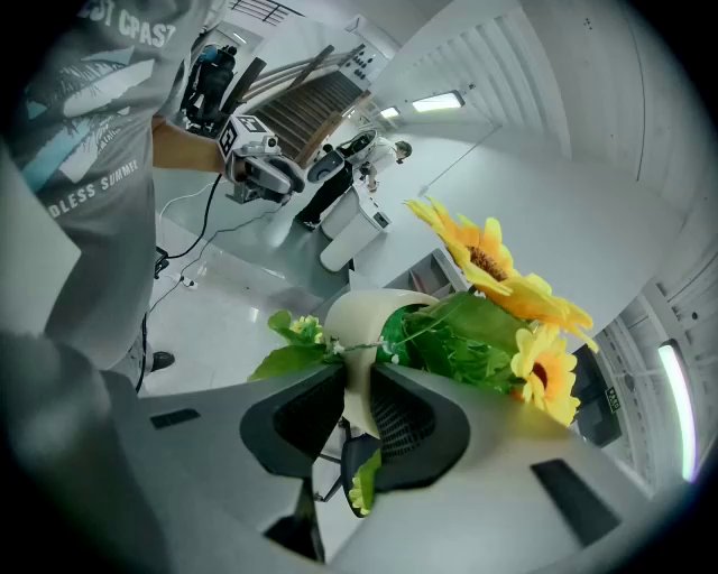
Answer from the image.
Measured in 3D, the distance from the spot at pixel (445, 151) to the spot at pixel (259, 345) is 2.7 m.
Measured in 3D, the distance from the spot at pixel (415, 185) to the spot at pixel (268, 211) is 1.6 m.
Measured in 3D, the distance from the spot at pixel (313, 156) to the spot at pixel (385, 271) is 2.0 m.
Of the pair the spot at pixel (385, 271) and the spot at pixel (259, 345), the one farther out is the spot at pixel (385, 271).
